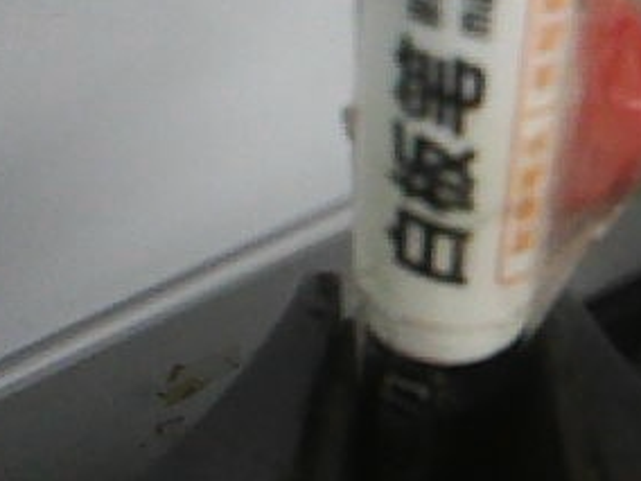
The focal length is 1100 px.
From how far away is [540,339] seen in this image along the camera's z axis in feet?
0.352

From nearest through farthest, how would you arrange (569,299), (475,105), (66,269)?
(475,105) < (569,299) < (66,269)

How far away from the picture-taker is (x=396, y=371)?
0.352 ft

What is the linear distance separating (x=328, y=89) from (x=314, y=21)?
0.027 meters

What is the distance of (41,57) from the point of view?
0.235 m

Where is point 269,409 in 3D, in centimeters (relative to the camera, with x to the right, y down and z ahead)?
(-0.4, 1.4, 9.6)

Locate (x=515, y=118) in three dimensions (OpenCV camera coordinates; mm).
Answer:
(15, -10, 87)

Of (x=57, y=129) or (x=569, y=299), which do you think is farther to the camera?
(x=57, y=129)

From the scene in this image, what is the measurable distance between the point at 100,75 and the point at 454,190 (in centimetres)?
16.9

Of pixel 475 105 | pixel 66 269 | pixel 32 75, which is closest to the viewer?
pixel 475 105

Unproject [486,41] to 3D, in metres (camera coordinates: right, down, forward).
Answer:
(0.012, -0.015, 0.081)

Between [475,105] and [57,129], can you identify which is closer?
[475,105]

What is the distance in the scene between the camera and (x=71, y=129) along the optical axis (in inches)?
10.14

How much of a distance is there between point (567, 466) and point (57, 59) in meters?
0.178

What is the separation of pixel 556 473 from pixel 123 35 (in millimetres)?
174

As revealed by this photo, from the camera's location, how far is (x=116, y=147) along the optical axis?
0.269 metres

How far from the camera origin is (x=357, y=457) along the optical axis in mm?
111

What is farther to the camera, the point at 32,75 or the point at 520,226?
the point at 32,75

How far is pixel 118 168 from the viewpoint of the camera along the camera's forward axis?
27.5 cm

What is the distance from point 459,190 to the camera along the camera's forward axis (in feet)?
0.299

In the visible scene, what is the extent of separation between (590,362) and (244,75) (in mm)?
177

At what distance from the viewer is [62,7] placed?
0.226 meters
